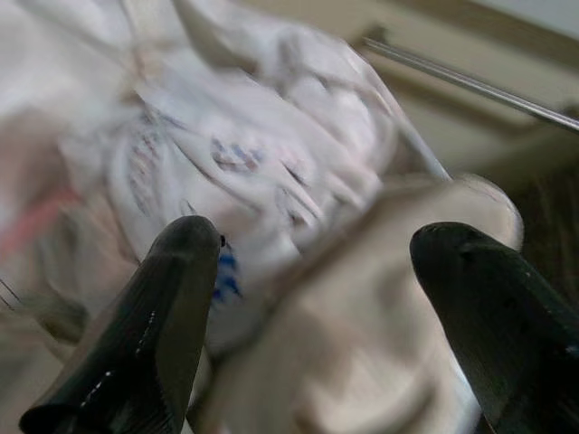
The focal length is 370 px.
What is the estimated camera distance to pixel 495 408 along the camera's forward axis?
2.84 inches

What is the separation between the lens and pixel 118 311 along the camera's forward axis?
0.06 metres

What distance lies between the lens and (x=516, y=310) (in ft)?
0.21

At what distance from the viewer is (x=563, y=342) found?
0.06 m

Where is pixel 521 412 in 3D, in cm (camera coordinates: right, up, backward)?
(4.1, -3.6, -6.6)

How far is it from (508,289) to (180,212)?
16.6 cm

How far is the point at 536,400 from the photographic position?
6.2 cm

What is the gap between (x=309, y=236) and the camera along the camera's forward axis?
0.21m

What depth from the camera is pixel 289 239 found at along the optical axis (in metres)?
0.21

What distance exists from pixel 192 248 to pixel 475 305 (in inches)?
2.39

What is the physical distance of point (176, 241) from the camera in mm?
81

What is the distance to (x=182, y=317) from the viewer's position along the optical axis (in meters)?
0.07

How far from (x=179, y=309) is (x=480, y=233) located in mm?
69

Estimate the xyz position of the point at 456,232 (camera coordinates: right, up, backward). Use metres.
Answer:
(0.040, -0.005, -0.088)

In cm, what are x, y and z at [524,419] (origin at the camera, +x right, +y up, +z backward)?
(4.1, -3.7, -6.5)
